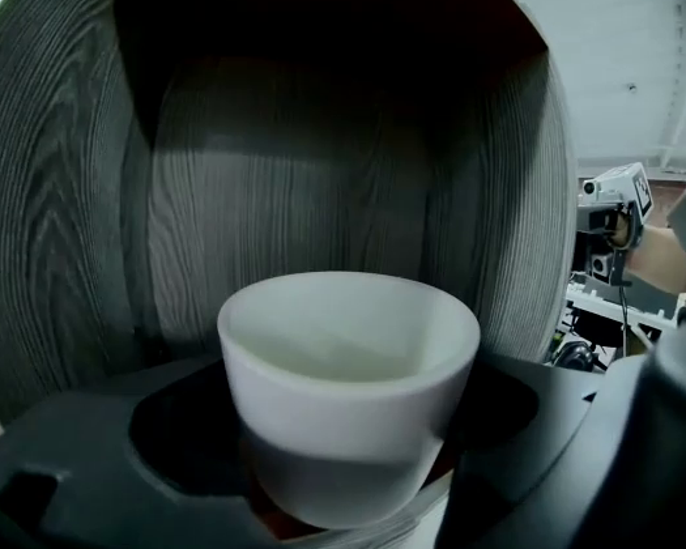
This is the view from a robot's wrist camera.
The scene depth at pixel x=192, y=92 is 3.3 in.
The scene depth at pixel x=252, y=266 is 5.4 in.
The range from the camera to pixel x=246, y=255 is 5.3 in.
Along the camera's viewing axis, pixel x=378, y=268 is 7.2 in out.
The z-distance from the camera to pixel x=261, y=126 is 4.4 in.
